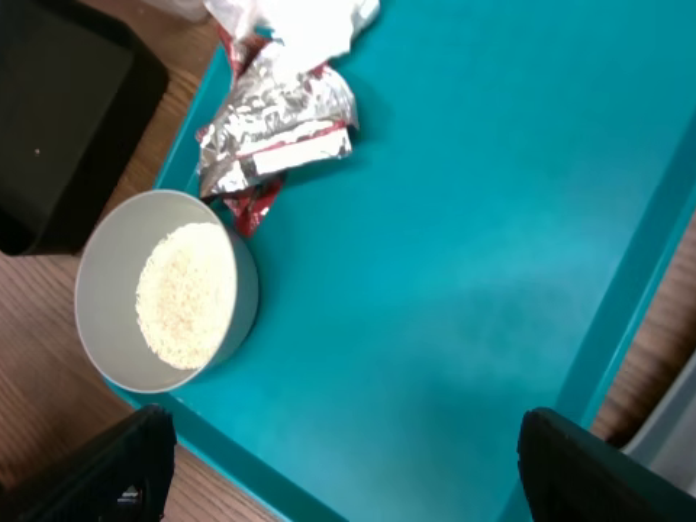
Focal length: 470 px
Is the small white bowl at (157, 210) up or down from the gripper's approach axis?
down
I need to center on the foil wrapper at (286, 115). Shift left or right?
left
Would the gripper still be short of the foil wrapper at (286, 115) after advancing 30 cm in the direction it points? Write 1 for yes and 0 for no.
0
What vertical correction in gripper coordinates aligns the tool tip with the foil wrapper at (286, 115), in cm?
up 3.3 cm
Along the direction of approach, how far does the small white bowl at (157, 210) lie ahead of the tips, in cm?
21.6 cm
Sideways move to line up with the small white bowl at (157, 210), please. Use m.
left 0.122 m
